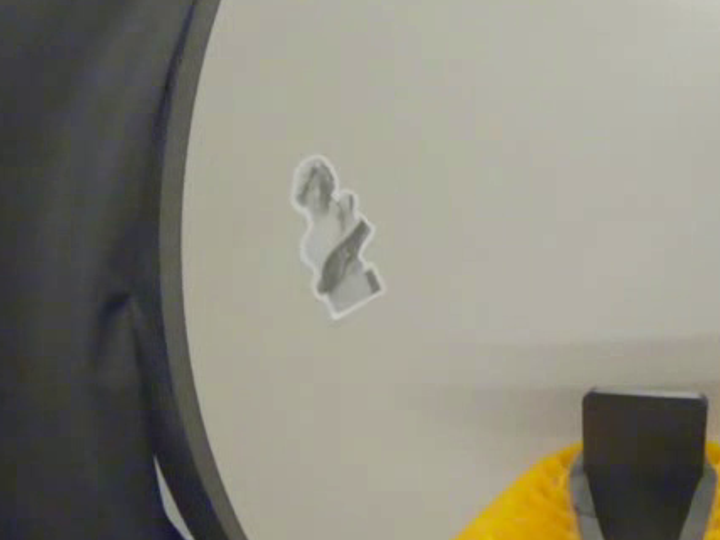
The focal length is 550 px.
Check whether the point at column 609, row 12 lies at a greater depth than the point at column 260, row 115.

Nope.

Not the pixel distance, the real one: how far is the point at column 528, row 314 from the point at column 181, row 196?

I'd say 0.183 m.

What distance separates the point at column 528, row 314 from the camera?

0.180 m, roughly.

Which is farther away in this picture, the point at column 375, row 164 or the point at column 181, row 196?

the point at column 181, row 196

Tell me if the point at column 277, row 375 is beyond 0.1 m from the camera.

Yep.

